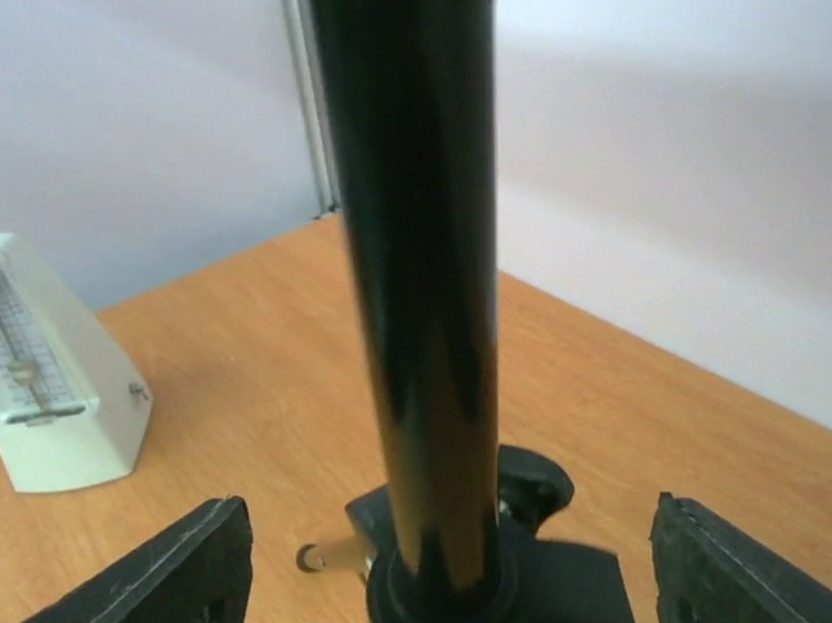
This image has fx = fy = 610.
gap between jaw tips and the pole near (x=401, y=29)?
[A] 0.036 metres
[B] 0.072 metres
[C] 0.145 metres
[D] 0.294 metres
[B] 0.072 metres
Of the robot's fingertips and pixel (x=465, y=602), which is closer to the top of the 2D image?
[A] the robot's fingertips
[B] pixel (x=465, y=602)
[A] the robot's fingertips
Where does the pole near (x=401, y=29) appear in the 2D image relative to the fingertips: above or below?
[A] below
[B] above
[B] above
